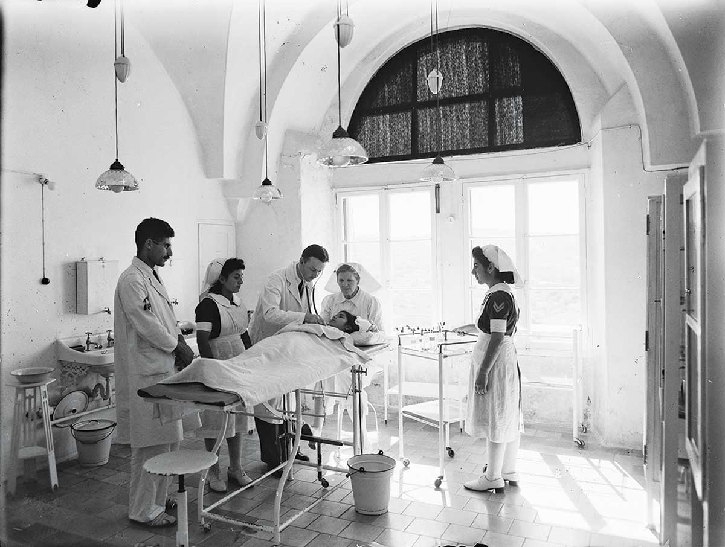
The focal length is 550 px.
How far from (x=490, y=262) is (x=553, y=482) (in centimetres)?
191

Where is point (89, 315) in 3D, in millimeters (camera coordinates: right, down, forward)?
(-2616, 402, 5270)

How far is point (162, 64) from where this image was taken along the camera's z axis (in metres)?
5.98

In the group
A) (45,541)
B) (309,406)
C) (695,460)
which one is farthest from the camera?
(309,406)

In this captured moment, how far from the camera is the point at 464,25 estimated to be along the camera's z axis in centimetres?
650

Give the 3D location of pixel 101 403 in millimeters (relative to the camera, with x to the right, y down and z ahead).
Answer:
(-2524, 1261, 5332)

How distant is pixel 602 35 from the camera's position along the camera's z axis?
5.09m

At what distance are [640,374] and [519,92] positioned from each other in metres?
3.35

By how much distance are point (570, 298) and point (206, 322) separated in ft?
13.0

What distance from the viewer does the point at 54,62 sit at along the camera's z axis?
16.1 feet

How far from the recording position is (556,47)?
602 centimetres

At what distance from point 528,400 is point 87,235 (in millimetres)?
4963

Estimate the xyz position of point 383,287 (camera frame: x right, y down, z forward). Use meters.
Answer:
(0.26, 0.17, 6.98)

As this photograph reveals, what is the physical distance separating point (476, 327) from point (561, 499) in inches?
56.4

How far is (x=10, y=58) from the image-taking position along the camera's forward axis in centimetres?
455

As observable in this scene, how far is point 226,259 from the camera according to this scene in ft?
14.3

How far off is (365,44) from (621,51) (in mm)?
3028

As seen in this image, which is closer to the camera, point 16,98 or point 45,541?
point 45,541

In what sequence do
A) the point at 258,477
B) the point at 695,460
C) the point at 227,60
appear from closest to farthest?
1. the point at 695,460
2. the point at 258,477
3. the point at 227,60

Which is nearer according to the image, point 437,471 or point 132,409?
point 132,409

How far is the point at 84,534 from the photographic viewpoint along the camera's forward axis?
3.65 metres

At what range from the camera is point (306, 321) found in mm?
4441

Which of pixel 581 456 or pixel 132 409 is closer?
pixel 132 409
